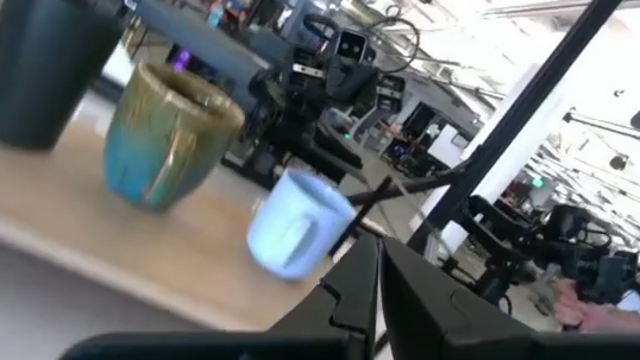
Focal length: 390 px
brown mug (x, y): x=169, y=134
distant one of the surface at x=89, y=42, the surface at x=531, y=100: The surface at x=531, y=100.
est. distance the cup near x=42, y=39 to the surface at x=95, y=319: 20.4cm.
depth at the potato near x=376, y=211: No potato in this image.
